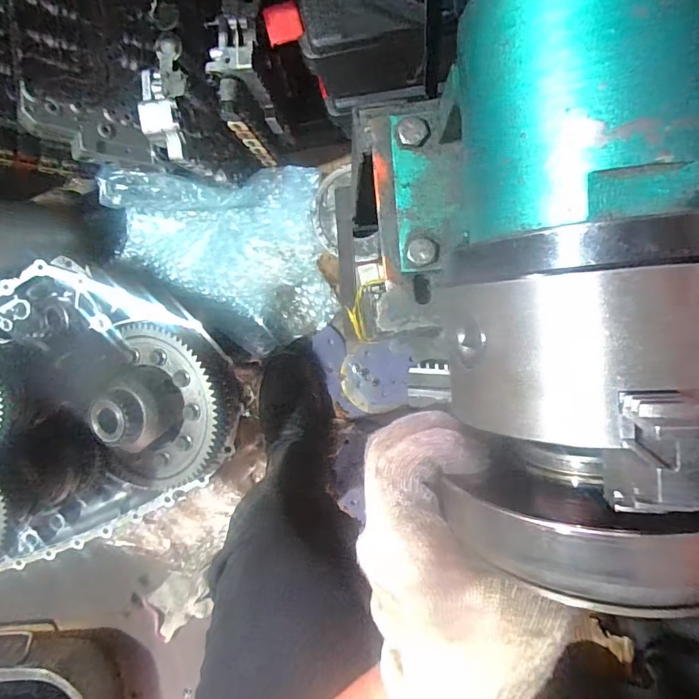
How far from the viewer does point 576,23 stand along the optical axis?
0.16 meters

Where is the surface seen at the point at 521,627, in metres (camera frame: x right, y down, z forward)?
(0.071, 0.115, 0.190)

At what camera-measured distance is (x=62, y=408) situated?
0.56 meters

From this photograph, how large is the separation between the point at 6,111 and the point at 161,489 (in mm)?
545

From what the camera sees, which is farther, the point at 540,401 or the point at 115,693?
the point at 115,693

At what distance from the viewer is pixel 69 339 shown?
0.61m

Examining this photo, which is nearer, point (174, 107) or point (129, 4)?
point (174, 107)

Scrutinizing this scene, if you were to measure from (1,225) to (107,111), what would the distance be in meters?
0.32

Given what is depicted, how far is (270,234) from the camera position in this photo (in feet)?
2.40

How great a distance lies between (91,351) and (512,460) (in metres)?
0.59

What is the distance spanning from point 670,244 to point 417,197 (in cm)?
15.5

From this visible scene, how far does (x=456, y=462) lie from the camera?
0.658 ft

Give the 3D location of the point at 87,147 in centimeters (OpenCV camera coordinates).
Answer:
(-35.2, -27.2, 58.1)

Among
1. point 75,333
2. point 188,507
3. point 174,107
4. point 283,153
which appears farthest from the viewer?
point 188,507

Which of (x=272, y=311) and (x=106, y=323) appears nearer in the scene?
(x=106, y=323)

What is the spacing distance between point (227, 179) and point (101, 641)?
857 millimetres

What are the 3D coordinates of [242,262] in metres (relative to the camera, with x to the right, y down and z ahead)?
(-0.174, -0.142, 0.716)

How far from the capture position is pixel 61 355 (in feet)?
1.88

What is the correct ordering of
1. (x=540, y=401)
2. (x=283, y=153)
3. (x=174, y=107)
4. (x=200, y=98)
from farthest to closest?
(x=283, y=153) → (x=200, y=98) → (x=174, y=107) → (x=540, y=401)

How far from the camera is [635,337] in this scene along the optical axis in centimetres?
17.3

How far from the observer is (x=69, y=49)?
0.56 m

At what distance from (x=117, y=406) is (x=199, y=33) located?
1.524 feet

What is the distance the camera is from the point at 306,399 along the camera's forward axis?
0.74 metres
